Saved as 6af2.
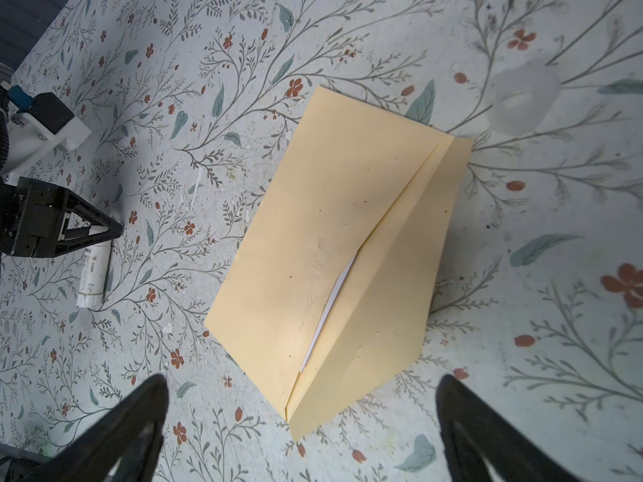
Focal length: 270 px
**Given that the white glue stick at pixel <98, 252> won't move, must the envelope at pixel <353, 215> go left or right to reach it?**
left

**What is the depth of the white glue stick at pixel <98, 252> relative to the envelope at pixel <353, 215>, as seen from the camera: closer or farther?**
farther

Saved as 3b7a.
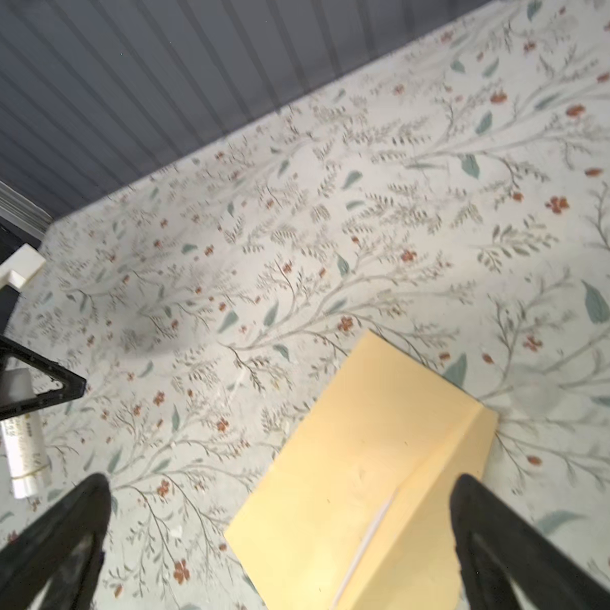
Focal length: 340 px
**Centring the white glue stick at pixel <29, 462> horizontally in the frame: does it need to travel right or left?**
right

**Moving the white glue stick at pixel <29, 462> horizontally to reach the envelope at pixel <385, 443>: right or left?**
right

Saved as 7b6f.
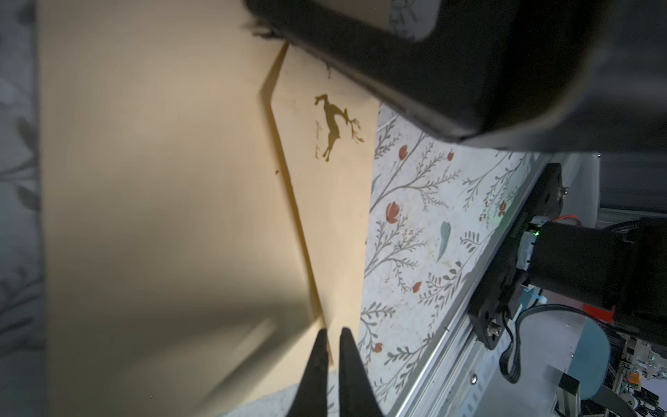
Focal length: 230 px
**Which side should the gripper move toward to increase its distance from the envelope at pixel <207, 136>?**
right

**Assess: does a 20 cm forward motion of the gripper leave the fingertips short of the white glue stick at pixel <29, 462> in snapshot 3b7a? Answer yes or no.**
no

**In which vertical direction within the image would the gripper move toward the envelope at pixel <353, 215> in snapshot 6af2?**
up

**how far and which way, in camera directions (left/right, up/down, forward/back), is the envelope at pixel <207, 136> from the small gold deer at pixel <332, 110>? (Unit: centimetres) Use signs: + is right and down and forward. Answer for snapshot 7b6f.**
(-4, 2, -2)

